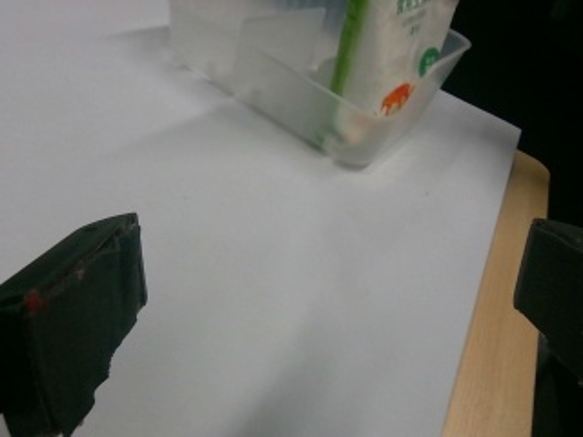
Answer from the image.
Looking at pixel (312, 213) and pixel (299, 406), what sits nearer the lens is pixel (299, 406).
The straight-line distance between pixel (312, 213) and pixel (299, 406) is 12.5 cm.
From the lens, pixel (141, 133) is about 27.2 cm away.
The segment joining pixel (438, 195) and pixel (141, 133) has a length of 23.1 cm.
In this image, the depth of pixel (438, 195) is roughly 32.0 cm.
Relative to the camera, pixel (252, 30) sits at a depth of 31.4 cm.
